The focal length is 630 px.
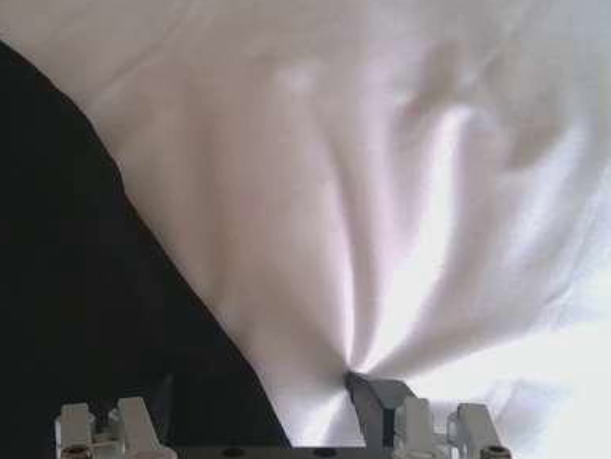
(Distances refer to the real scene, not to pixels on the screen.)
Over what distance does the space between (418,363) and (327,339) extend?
3.3cm

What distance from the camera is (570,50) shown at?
0.846ft

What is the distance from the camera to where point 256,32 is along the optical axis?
292 mm

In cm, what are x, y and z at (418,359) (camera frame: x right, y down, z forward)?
(3.9, 4.5, 22.3)

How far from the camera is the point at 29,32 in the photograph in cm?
33.9

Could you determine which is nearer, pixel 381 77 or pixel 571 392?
pixel 571 392

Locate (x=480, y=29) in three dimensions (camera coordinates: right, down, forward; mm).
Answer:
(71, -82, 270)

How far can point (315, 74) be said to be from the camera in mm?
277

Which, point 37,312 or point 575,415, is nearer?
point 575,415

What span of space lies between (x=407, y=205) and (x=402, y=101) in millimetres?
46

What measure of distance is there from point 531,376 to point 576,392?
14 mm

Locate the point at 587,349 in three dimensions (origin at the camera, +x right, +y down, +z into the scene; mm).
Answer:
(94, 40, 219)

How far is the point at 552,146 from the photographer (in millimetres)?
247

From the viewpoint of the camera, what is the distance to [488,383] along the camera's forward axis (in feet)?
0.714

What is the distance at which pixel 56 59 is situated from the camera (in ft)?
1.060

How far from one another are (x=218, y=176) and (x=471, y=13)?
0.126 meters

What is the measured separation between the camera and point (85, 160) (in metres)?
0.285

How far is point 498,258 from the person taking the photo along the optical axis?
0.237 m

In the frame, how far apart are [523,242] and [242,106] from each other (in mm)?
129

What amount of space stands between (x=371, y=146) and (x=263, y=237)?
58 mm

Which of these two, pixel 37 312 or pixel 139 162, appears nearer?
pixel 37 312

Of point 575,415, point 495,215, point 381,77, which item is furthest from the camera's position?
point 381,77

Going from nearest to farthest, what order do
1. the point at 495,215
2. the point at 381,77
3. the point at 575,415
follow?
1. the point at 575,415
2. the point at 495,215
3. the point at 381,77
